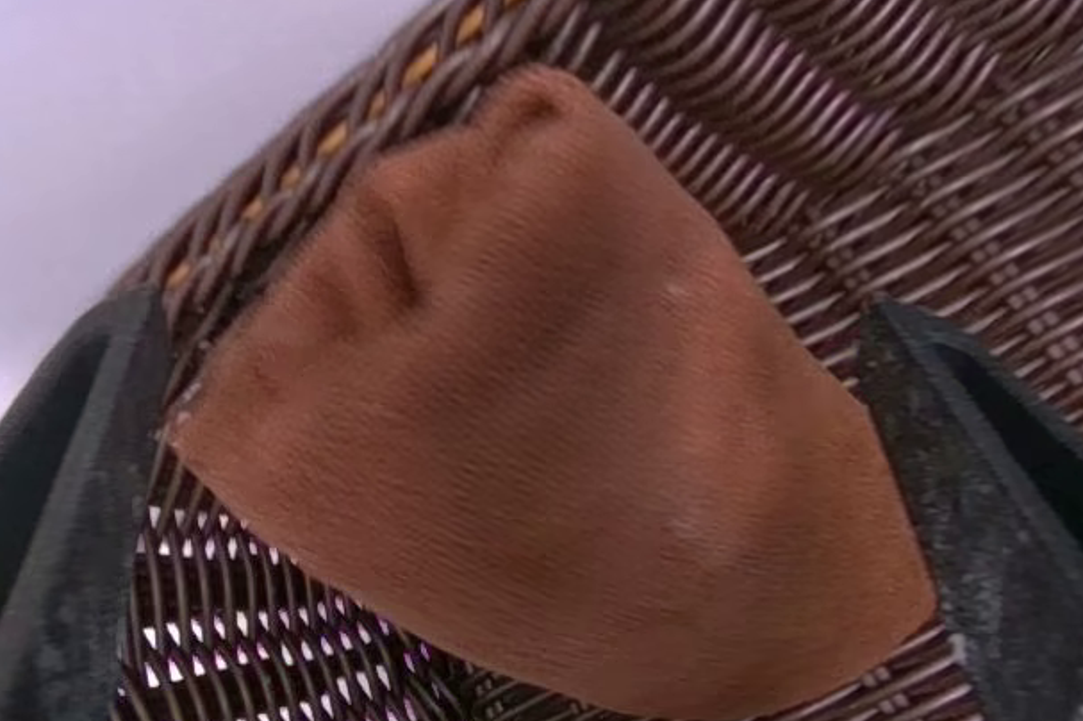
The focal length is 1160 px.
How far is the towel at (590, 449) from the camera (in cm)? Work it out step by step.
Physical size ~ 7.1 cm
Edge pixels: (409, 631), (756, 284)
Size in pixels = sqrt((756 - 409)**2 + (631 - 284)**2) = 491 px
Distance from the camera = focal length * physical size / size in pixels = 1160 * 7.1 / 491 = 16.8 cm
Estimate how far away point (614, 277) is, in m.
0.156
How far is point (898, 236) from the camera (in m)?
0.237
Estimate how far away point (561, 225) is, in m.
0.151
